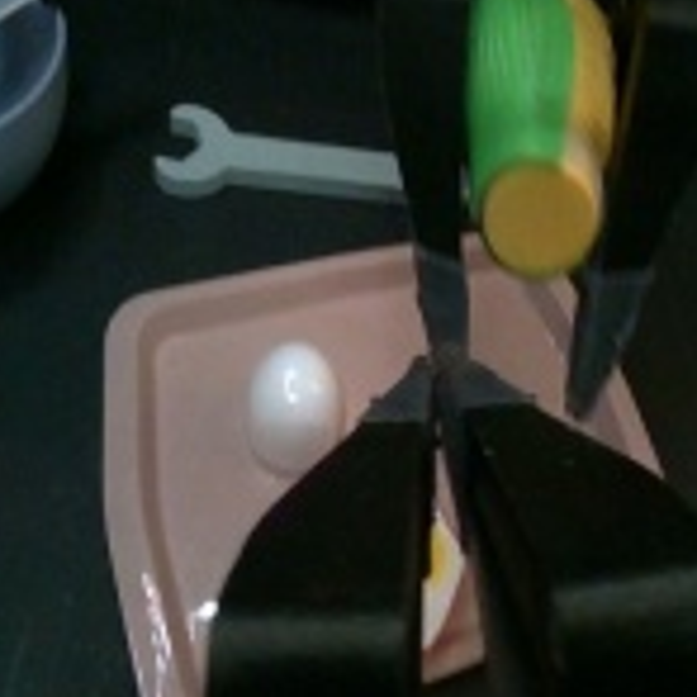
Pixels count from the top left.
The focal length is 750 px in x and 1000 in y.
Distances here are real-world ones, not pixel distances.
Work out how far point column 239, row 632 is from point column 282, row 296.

0.283m

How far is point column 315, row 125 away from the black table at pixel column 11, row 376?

0.188m

